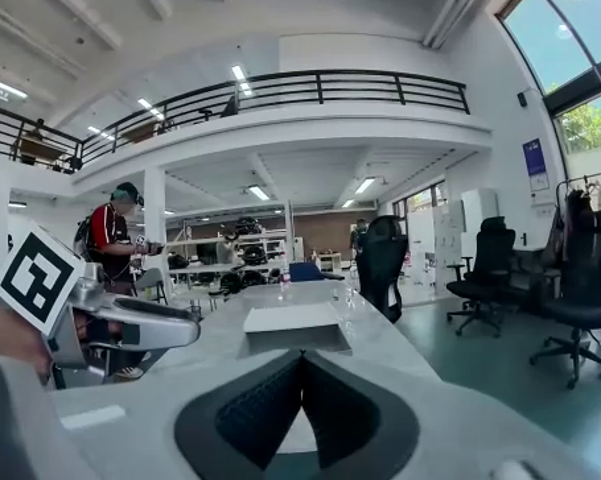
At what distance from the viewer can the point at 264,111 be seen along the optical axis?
7.904 feet

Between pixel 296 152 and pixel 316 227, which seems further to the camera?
pixel 316 227

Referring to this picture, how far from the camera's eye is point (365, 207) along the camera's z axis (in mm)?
5257

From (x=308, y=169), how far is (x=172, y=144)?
2.615 meters

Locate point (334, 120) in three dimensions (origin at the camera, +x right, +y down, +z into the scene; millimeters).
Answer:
(442, -1578, 2417)

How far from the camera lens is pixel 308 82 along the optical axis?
104.29 inches

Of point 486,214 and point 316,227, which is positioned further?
point 316,227

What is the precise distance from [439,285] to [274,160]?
3.987m

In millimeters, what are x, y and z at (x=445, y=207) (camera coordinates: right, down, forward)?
(2673, -633, 3193)

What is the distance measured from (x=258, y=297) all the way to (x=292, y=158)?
313.7 centimetres

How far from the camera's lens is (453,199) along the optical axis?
342.8 centimetres

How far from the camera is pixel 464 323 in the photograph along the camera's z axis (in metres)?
1.538

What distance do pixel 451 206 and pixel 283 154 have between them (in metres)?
3.127

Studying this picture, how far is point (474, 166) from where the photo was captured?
8.964 feet

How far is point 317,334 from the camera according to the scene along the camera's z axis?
0.477m

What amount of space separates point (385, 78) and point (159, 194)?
3.985 metres

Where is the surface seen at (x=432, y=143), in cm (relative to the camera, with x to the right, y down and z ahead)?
(188.9, -143.2, 243.7)

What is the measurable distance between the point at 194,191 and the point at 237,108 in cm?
248.9

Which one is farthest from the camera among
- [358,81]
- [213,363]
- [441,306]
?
[358,81]

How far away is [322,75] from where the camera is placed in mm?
2651

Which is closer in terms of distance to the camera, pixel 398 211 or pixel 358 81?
pixel 358 81

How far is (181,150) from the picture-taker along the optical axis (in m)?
2.577

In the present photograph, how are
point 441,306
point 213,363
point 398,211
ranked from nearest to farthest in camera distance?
1. point 213,363
2. point 441,306
3. point 398,211
